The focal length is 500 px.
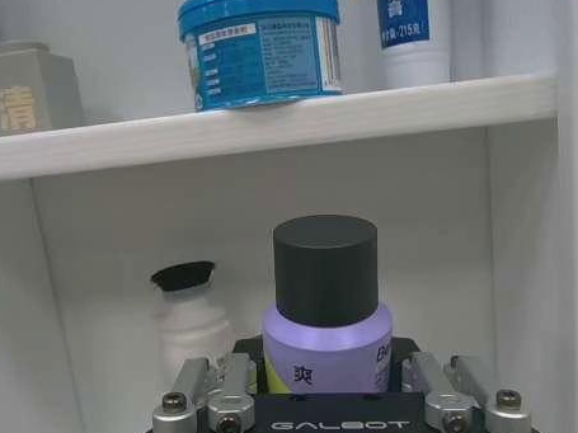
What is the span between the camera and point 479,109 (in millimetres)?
195

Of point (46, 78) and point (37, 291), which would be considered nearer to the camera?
point (46, 78)

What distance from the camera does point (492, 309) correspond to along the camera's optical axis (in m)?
0.287

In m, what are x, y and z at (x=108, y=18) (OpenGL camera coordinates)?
(-0.098, 0.108, -0.275)

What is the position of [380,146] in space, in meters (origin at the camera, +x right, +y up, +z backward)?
(0.051, 0.039, -0.277)

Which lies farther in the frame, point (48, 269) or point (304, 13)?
point (48, 269)

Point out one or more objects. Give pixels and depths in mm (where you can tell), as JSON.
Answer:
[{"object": "grey square jar", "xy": [27, 88], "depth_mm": 238}, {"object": "small white bottle", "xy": [192, 319], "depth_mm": 286}, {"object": "black cap", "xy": [325, 316]}, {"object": "blue round tub", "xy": [261, 45], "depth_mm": 190}]

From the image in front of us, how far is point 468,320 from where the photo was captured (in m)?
0.289

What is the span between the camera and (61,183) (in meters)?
0.289

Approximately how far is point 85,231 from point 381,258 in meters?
0.173

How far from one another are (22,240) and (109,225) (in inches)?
1.81

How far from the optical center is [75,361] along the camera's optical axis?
0.996 ft

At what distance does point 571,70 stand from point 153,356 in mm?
261

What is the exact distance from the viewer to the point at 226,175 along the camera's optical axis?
284 mm

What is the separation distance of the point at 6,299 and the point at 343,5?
0.232 m

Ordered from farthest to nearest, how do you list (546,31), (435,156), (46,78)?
(435,156) → (46,78) → (546,31)

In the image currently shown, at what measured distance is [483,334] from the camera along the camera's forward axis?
29.0 cm

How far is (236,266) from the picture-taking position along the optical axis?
0.291 meters
